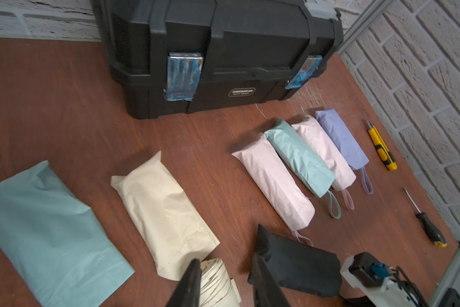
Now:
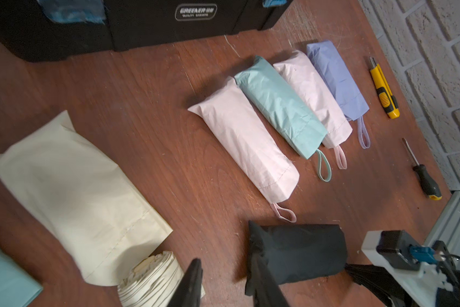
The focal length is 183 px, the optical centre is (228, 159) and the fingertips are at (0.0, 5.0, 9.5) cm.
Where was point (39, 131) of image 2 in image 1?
[146, 162]
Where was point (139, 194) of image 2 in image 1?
[197, 212]
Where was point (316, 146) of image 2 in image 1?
[327, 187]
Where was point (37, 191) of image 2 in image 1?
[140, 202]
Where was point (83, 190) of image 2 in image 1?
[163, 205]
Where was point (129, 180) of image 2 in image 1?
[190, 202]
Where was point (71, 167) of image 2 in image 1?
[158, 188]
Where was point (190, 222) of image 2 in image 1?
[230, 239]
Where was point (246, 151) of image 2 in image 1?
[274, 186]
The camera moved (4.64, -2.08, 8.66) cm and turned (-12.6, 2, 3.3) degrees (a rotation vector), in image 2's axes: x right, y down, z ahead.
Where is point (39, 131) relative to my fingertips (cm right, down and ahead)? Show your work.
Match in image 1: (146, 162)
Lens distortion: small
Corrected for the turn = (146, 162) rotated by (12.6, -2, -3.3) degrees = (136, 126)
Shift in x = 136 − 39 = 97 px
Pixels from centre = 136 − 228 = -92 px
Depth = (focal length × move right − pixels from centre × move ahead) / shift = (183 × 4.64 − (-92) × 8.66) / 97 = (849.12 − (-796.72)) / 97 = 1645.84 / 97 = 17.0 cm
Right of the camera = (x − centre x) × depth / focal length = (39 − 228) × 17.0 / 183 = -17.6 cm
Down from the camera = (y − centre y) × depth / focal length = (131 − 159) × 17.0 / 183 = -2.6 cm
Offset = (right, down, depth) − fingertips = (-17.6, -2.6, 17.0) − (0.0, 5.0, 9.5) = (-17.6, -7.6, 7.5) cm
If I closed now, would that point be between the fingertips? no
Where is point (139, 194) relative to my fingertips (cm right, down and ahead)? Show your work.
Match in image 1: (197, 212)
Lens distortion: small
Corrected for the turn = (197, 212) rotated by (12.6, -2, -3.3) degrees = (194, 172)
Shift in x = 194 − 139 = 55 px
Pixels from centre = 194 − 228 = -34 px
Depth = (focal length × move right − pixels from centre × move ahead) / shift = (183 × 4.64 − (-34) × 8.66) / 55 = (849.12 − (-294.44)) / 55 = 1143.56 / 55 = 20.8 cm
Right of the camera ≈ -10.1 cm
Down from the camera ≈ 3.6 cm
Offset = (right, down, depth) − fingertips = (-10.1, 3.6, 20.8) − (0.0, 5.0, 9.5) = (-10.1, -1.4, 11.3) cm
If I closed now, would that point be between the fingertips? no
